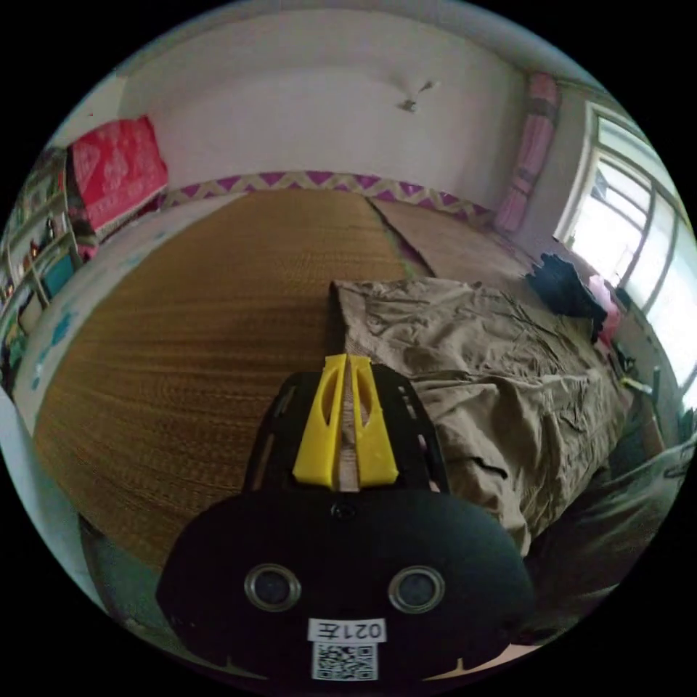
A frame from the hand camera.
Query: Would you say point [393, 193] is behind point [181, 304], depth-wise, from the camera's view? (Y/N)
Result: Y
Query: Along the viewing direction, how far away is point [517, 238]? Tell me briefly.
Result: Maybe 1.395m.
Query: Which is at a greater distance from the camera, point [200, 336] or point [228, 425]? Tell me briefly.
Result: Point [200, 336] lies farther out.
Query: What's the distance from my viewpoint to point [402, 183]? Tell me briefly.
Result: Close to 1.388m.
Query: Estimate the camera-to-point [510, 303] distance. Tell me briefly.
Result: Estimated at 0.493m.
